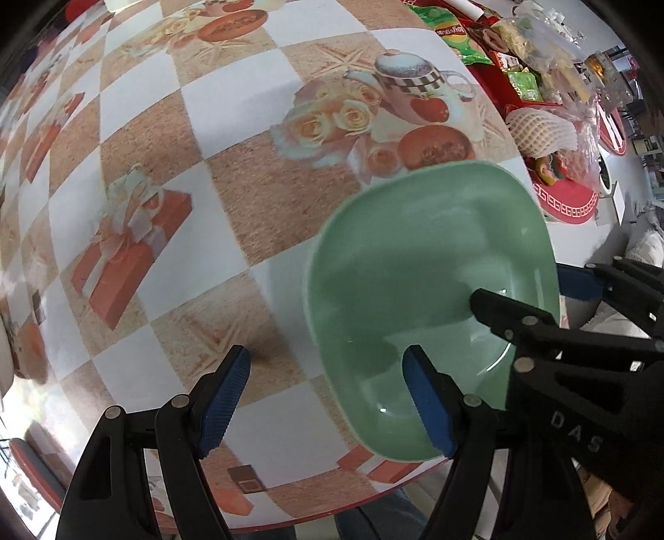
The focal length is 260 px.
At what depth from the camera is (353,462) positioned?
0.411 feet

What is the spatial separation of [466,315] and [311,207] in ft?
0.316

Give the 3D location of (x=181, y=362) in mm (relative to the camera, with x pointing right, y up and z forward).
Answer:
(-74, -40, 111)

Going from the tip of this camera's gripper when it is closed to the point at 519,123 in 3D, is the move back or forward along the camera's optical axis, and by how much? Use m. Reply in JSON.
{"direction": "forward", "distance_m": 0.127}

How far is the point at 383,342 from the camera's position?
120mm

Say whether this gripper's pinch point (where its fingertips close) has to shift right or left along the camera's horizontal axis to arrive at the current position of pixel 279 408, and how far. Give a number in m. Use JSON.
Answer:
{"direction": "left", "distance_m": 0.024}

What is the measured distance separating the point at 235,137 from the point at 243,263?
0.205 ft

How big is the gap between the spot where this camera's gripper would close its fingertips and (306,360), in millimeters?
17

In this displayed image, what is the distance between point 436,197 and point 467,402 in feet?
0.308

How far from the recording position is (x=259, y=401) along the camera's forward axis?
11.7 centimetres

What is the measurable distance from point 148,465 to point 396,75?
30.2cm

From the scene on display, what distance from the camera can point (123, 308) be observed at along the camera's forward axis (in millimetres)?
105

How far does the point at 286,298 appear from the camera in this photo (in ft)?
0.372

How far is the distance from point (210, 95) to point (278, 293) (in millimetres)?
113

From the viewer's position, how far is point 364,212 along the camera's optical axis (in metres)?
0.113

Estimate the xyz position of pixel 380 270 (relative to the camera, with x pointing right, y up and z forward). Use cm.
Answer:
(2.5, 0.6, 11.8)

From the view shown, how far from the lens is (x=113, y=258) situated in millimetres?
102

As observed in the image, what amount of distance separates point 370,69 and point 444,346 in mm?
160

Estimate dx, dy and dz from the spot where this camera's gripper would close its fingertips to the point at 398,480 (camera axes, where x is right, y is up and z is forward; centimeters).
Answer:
(4.9, -9.8, 0.0)

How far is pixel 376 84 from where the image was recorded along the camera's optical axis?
4.26 inches

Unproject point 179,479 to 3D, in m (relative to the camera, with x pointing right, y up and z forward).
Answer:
(-0.035, -0.046, 0.039)

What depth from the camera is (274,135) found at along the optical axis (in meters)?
0.105
